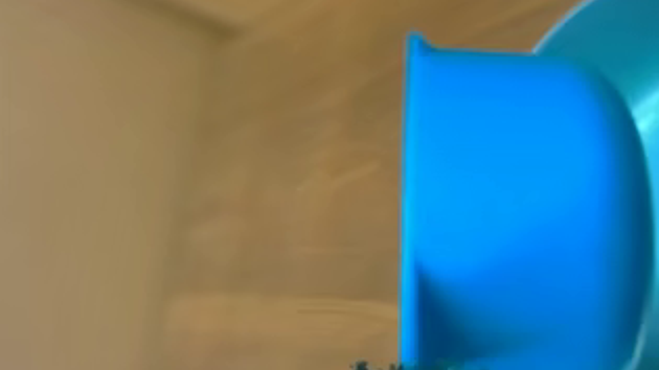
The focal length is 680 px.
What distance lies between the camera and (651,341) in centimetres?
27.8

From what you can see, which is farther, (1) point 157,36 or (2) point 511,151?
(1) point 157,36

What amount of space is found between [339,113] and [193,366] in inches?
14.19

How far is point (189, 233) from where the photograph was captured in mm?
965

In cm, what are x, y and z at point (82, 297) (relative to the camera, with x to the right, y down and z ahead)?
(-30.6, 14.2, 91.4)

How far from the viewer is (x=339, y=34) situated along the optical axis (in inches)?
28.80

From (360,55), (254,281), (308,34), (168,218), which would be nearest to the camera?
(360,55)

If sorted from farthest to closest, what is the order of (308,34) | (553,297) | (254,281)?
1. (308,34)
2. (254,281)
3. (553,297)

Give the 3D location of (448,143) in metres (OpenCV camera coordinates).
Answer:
(0.020, -0.007, 0.110)

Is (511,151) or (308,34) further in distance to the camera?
(308,34)

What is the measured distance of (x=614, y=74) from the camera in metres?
0.310

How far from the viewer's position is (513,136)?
110mm

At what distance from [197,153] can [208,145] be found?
2.3cm

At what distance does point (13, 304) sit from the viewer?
34.25 inches

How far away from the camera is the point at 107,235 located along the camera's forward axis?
3.068 feet

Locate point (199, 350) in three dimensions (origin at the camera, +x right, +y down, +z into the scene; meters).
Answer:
(-0.147, 0.192, 0.827)

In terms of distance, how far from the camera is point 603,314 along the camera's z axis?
0.338 feet

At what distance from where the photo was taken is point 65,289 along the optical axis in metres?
0.903

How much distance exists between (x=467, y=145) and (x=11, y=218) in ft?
2.836

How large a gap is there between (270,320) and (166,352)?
27.9 centimetres

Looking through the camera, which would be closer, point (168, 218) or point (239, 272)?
point (239, 272)

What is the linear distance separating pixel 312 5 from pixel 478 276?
0.749 meters
